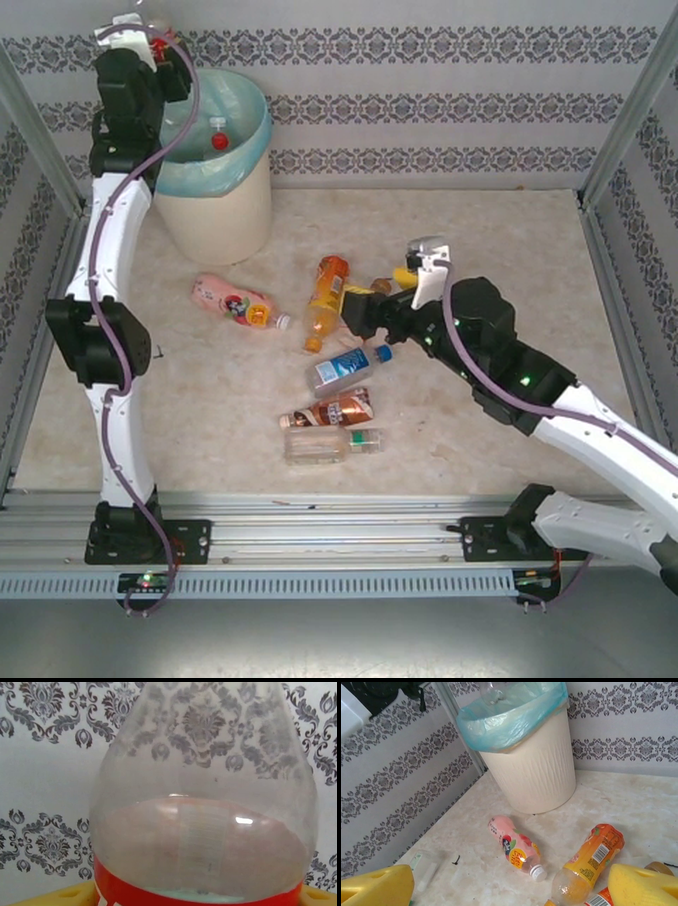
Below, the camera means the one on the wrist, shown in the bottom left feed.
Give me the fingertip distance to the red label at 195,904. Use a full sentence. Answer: The distance from the fingertips to the red label at 195,904 is 3.9 cm.
